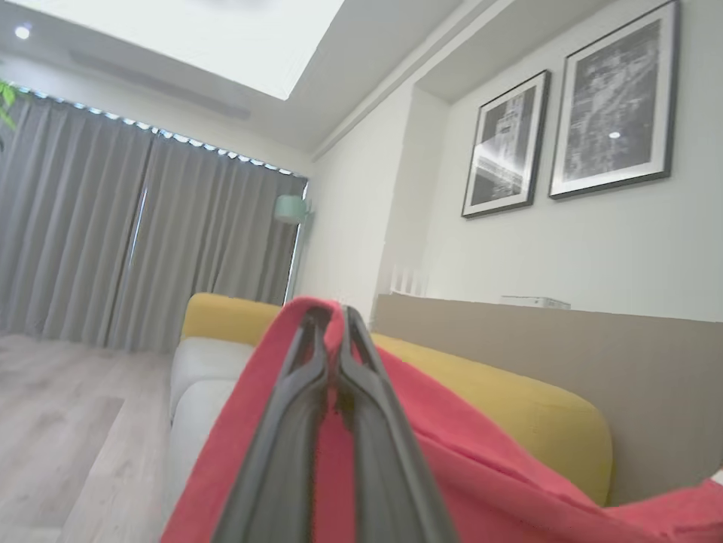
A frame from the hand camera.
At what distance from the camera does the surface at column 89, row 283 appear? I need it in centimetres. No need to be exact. 307 cm
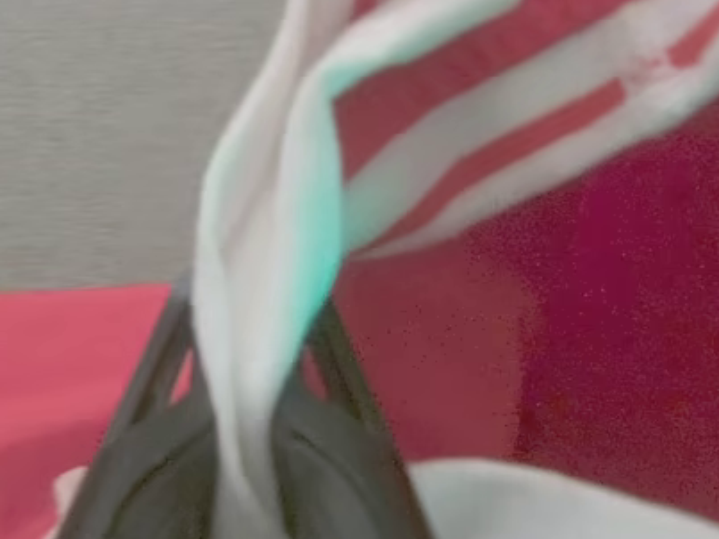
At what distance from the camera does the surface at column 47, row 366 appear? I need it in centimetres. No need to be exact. 23 cm
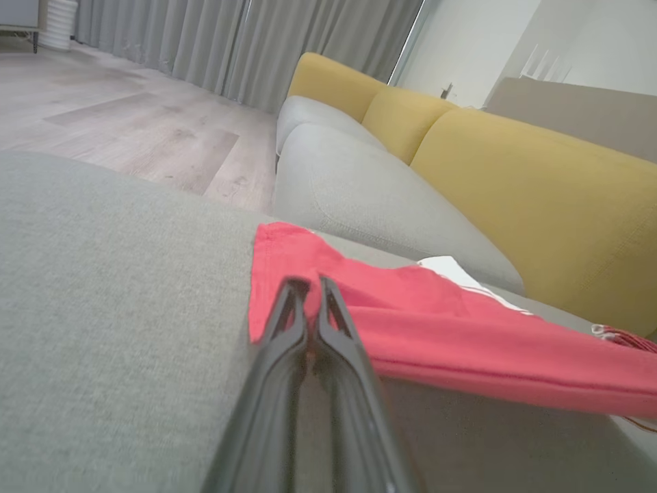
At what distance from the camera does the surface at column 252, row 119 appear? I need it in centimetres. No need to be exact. 288 cm
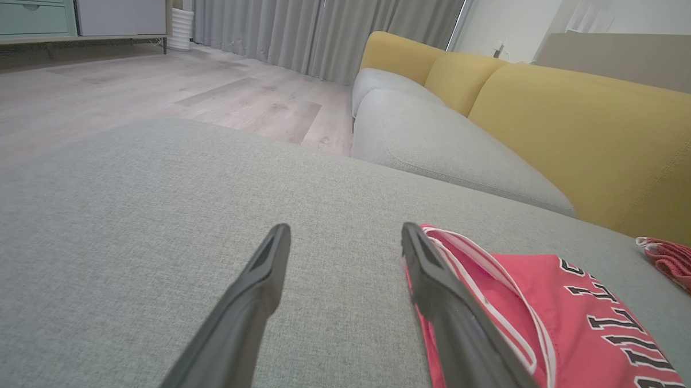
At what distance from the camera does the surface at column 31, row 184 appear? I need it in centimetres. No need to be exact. 24 cm
